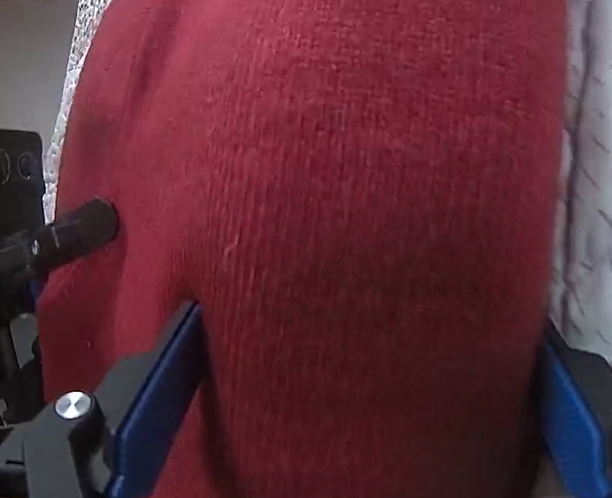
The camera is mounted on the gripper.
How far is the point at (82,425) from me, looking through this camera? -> 7.6 centimeters
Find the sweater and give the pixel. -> (345,107)
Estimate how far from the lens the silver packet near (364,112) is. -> This image doesn't seem to have a silver packet in it.
